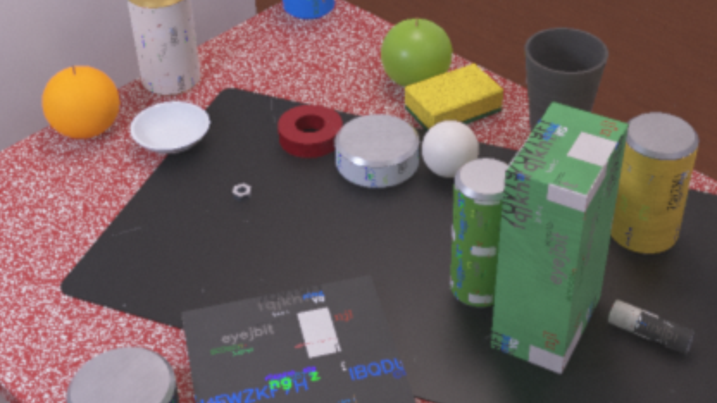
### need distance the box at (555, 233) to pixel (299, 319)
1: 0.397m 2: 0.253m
2

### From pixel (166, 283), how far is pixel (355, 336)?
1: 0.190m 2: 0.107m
1

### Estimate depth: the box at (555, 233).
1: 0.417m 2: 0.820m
2

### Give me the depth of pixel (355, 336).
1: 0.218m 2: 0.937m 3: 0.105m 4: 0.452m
2

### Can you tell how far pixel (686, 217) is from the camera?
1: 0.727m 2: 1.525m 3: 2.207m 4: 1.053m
4

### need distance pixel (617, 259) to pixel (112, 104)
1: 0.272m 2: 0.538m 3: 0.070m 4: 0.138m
2

